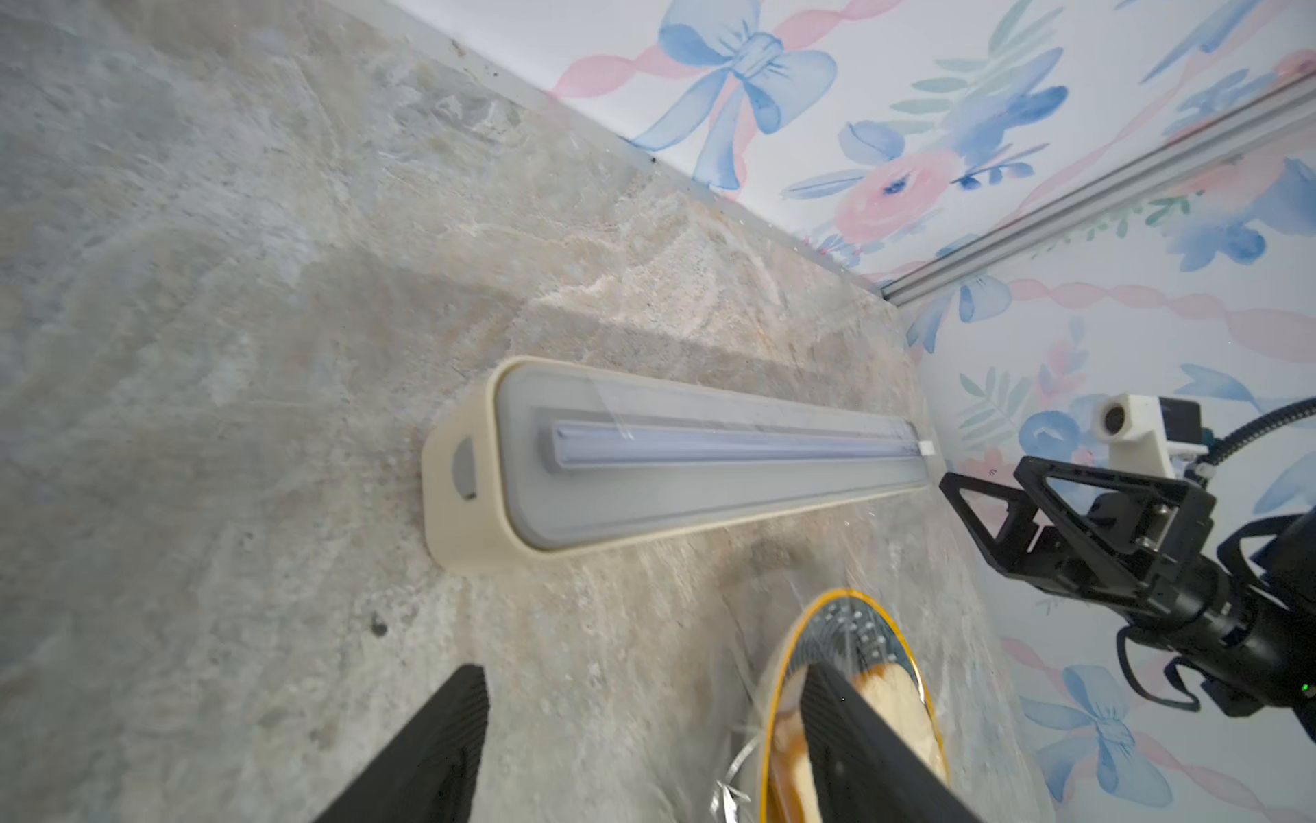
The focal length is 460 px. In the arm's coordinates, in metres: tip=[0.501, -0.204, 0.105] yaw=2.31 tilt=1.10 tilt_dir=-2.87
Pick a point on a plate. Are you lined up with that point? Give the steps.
Plate: pixel (848, 613)
Going straight down, the gripper lands at: (476, 670)
Error right in the image ~ 0.208 m
Error up in the image ~ 0.025 m
Image right, in the arm's axes = (cos(yaw), sin(yaw)) = (cos(2.31), sin(2.31)) = (-0.674, 0.739)
Image up, in the arm's axes = (-sin(yaw), cos(yaw)) = (-0.739, -0.674)
Move = error right * image right + error up * image up = 0.208 * (-0.674, 0.739) + 0.025 * (-0.739, -0.674) = (-0.159, 0.137) m
Target = tip + move = (0.501, -0.204) + (-0.159, 0.137) = (0.342, -0.067) m
Length of the move = sqrt((-0.159)**2 + 0.137**2) = 0.210 m
Lined up (within 0.02 m)? 0.210 >= 0.02, so no
